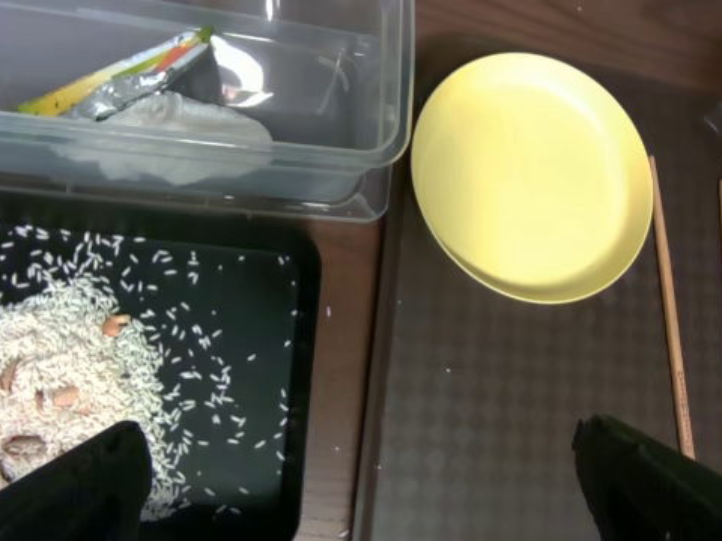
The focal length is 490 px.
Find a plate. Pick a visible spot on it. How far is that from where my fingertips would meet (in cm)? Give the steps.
Where the fingertips would meet: pixel (353, 444), depth ≈ 9.5 cm
Plate: pixel (533, 178), depth ≈ 36.3 cm
Ahead = object depth - fingertip depth = 36.3 - 9.5 = 26.8 cm
Right of the fingertips ≈ 13.1 cm
Down from the fingertips ≈ -10.3 cm
Distance = √(ahead² + right² + down²) = √(26.8² + 13.1² + (-10.3)²) = 31.6 cm
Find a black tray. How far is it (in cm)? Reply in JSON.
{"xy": [253, 298], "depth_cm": 31.3}
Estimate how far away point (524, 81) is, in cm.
36.8
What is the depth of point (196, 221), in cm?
30.8
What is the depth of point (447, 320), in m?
0.334
